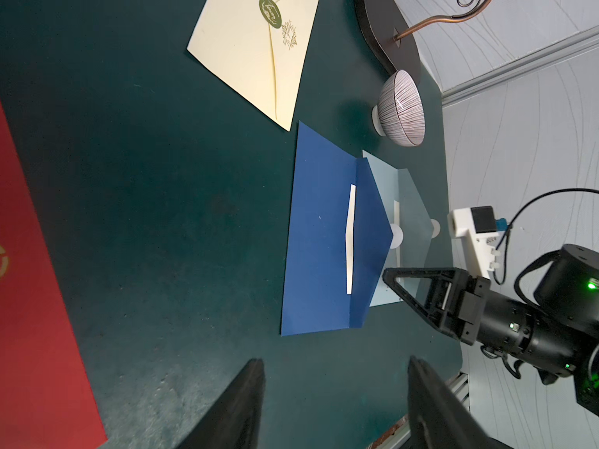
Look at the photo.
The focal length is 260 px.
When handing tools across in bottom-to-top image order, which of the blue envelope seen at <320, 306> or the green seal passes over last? The green seal.
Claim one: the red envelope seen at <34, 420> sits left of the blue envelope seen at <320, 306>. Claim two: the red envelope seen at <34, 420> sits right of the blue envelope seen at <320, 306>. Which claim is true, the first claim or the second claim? The first claim.
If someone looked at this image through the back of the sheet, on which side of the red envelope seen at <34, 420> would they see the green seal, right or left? Left.
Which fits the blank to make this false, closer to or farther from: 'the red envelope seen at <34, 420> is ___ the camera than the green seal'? Farther from.
